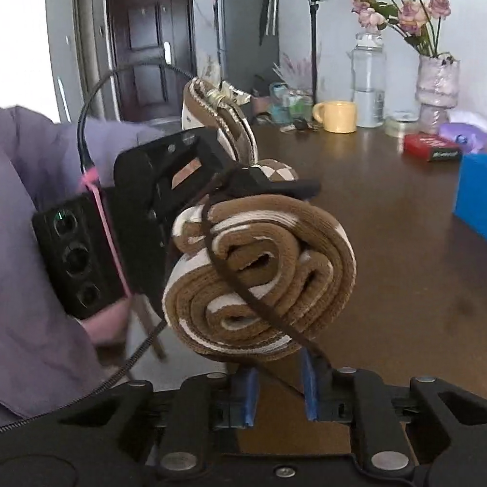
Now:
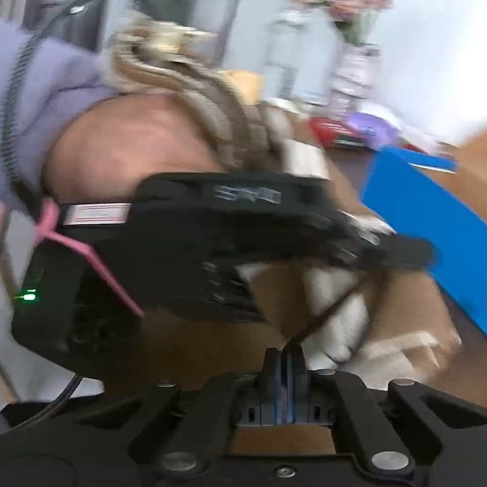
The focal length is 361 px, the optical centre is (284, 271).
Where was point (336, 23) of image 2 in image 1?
[407, 39]
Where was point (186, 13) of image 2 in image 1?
[274, 50]
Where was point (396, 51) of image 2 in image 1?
[471, 54]
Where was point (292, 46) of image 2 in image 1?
[371, 70]
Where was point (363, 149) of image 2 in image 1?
[457, 159]
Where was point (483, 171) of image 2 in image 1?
out of view
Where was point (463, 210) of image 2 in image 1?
out of view
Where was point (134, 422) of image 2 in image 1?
on the gripper
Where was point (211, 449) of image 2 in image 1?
on the gripper
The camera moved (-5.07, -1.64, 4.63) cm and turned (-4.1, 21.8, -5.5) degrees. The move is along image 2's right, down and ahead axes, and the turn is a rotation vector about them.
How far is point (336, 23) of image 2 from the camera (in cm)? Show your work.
Same point in image 1: (407, 39)
Lens distortion: too large to triangulate
Estimated depth ≈ 79.4 cm
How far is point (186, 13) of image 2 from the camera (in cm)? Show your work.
Same point in image 1: (274, 50)
Lens distortion: too large to triangulate
Estimated depth ≈ 198.7 cm
